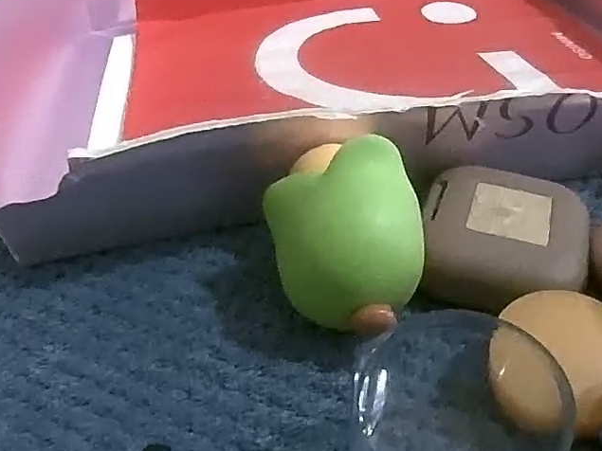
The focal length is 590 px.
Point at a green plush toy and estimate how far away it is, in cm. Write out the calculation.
Pixel: (349, 243)
Endpoints: (330, 161), (372, 332)
Apparent size = √((372 - 330)² + (332 - 161)²) = 176 px
Physical size ≈ 4.1 cm
Depth = focal length × physical size / apparent size = 590 × 4.1 / 176 = 13.7 cm
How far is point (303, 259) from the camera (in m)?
0.132
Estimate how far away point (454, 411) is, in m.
0.119
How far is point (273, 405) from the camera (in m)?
0.133
